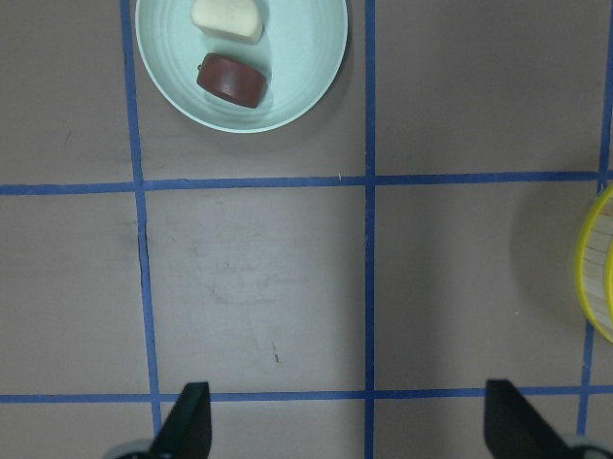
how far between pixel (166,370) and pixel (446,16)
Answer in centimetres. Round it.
around 48 cm

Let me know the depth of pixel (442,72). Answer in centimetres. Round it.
around 45 cm

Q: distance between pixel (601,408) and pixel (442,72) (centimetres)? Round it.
around 41 cm

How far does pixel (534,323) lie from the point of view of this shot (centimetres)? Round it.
around 49 cm

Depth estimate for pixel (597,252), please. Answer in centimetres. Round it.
around 44 cm

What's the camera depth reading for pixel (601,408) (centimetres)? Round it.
around 50 cm

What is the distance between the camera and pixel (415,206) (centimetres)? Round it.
around 47 cm

